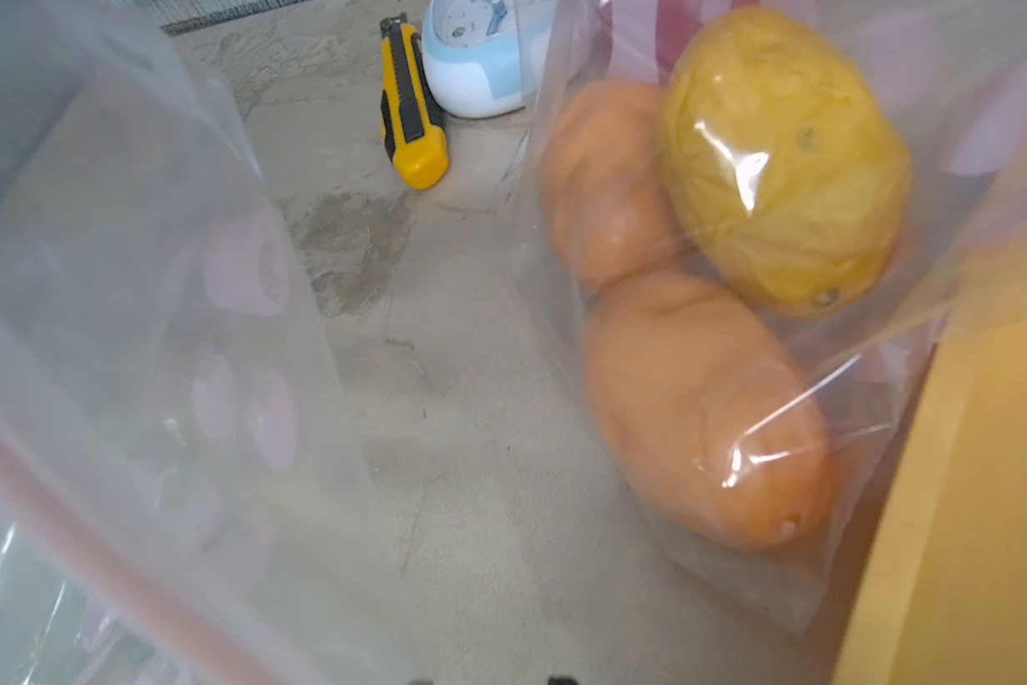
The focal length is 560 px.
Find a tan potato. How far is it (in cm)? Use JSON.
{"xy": [708, 416], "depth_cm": 14.4}
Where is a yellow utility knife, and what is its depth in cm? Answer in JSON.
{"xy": [413, 118], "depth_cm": 32.4}
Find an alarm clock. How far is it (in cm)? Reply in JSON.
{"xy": [486, 23], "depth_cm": 32.6}
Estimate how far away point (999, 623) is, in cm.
15.7
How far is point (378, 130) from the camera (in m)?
0.363
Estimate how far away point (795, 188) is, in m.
0.147
